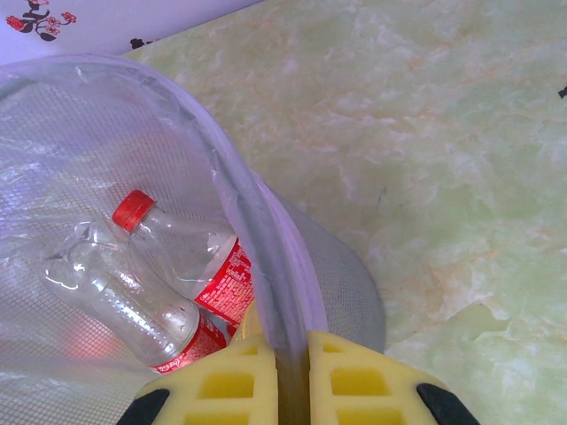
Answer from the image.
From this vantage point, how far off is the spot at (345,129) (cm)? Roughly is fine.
39 centimetres
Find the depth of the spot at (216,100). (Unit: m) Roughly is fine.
0.48 metres
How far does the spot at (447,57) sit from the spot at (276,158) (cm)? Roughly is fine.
21 centimetres
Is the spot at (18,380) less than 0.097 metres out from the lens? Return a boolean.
False
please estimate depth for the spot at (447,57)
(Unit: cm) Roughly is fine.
36 centimetres
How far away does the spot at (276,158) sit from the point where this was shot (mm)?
418 millimetres
